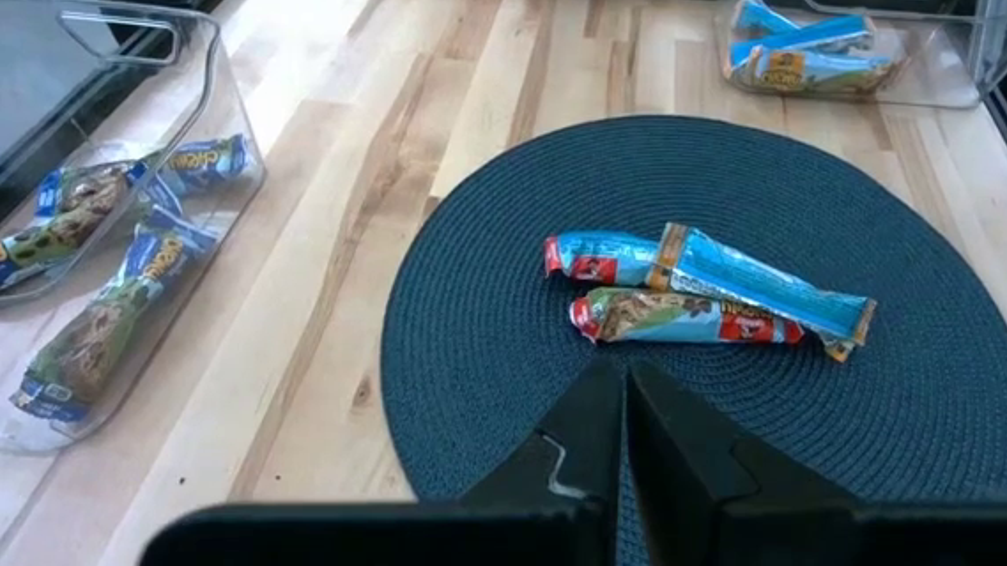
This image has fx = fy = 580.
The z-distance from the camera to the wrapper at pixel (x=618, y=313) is 0.329 meters.
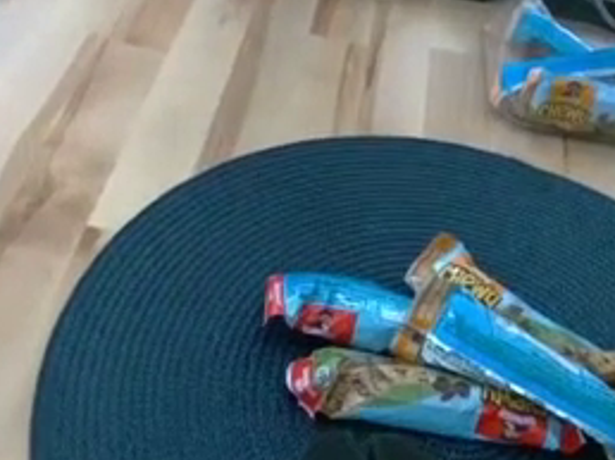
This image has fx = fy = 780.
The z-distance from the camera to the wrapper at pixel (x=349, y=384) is 0.337 meters.
